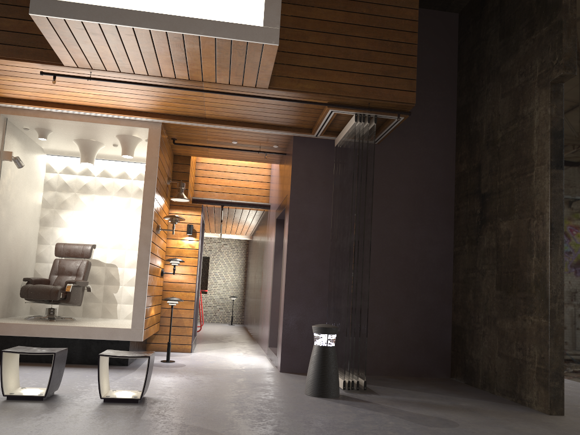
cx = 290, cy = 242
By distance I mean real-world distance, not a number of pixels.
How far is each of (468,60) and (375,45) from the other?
2.04 meters

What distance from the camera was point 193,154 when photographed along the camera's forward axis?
7850 mm

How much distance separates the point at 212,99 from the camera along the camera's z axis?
5.55 meters

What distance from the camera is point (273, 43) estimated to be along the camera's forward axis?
424 cm

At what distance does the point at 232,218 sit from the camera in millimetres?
10715

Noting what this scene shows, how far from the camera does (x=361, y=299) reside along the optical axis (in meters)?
5.32

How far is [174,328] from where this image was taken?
7.69m

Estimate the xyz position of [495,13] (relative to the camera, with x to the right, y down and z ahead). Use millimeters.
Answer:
(2501, -2792, 6110)

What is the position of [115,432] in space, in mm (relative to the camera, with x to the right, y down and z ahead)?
(-1154, 1254, 3313)

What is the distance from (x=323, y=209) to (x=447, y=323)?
2.24 meters

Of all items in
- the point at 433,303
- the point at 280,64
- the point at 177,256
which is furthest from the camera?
the point at 177,256

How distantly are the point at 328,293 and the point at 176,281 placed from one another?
2697 mm

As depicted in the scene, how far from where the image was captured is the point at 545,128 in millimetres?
4985

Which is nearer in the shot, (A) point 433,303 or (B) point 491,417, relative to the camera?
(B) point 491,417

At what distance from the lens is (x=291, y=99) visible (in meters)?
5.27

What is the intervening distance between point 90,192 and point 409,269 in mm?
4863

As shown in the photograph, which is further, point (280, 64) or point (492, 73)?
point (492, 73)

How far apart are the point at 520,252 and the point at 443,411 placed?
74.5 inches

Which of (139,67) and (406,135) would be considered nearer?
(139,67)

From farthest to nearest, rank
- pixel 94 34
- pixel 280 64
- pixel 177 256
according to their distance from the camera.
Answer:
pixel 177 256
pixel 280 64
pixel 94 34

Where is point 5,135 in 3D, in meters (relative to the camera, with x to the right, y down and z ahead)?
(-3.49, -1.32, 6.17)

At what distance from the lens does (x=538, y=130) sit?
16.7 ft

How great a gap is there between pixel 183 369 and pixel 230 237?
8.17m
